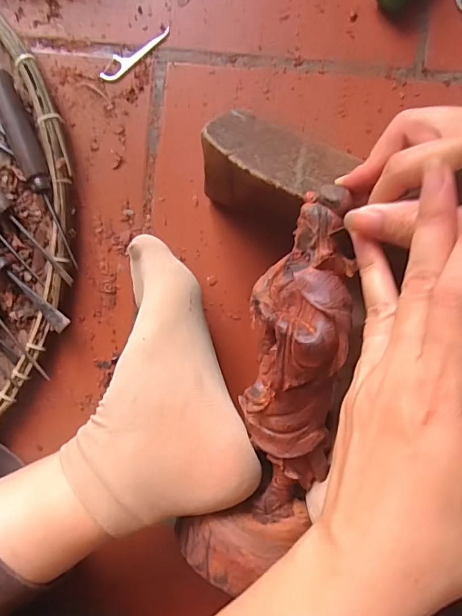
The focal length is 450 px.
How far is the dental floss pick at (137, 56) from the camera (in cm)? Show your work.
Endpoints: (105, 82), (168, 26)
Physical size ≈ 7.3 cm
Apparent size = √((168 − 105)² + (82 − 26)²) = 84 px
Distance from the camera = focal length × physical size ÷ apparent size = 450 × 7.3 ÷ 84 = 39.1 cm
